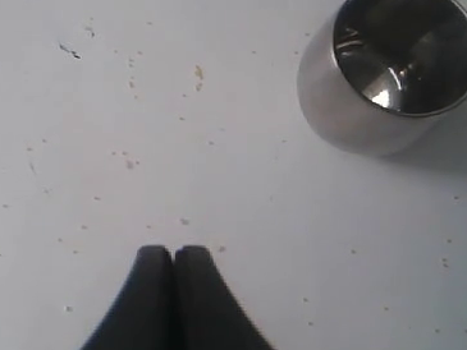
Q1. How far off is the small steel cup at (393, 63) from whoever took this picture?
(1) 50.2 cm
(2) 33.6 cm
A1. 2

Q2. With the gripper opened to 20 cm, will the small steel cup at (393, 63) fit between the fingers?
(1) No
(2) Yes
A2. 2

